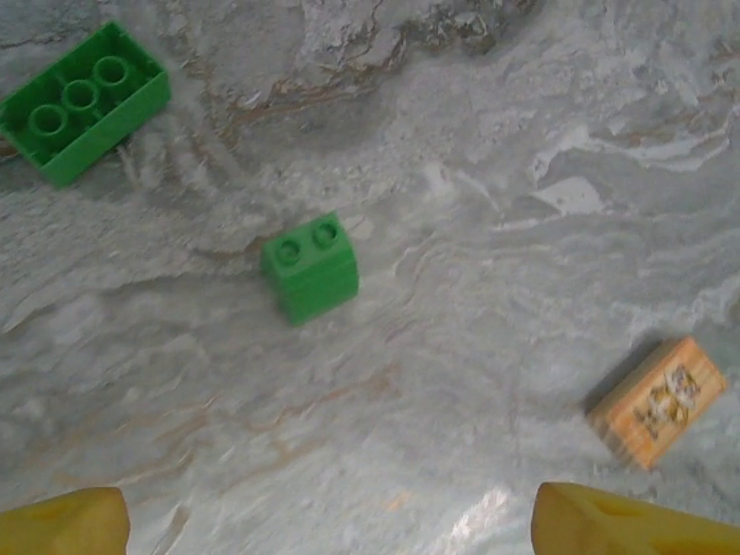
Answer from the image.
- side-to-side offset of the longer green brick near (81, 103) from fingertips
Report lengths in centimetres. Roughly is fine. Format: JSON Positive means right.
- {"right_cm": -10}
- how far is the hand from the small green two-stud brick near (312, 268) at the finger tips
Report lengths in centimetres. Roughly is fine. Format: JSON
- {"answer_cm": 12}
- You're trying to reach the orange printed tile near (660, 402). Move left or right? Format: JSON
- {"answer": "right"}
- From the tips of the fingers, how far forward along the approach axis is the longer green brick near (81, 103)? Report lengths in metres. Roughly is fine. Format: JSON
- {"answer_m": 0.16}
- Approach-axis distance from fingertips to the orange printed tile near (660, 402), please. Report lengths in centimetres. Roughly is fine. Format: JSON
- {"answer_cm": 12}
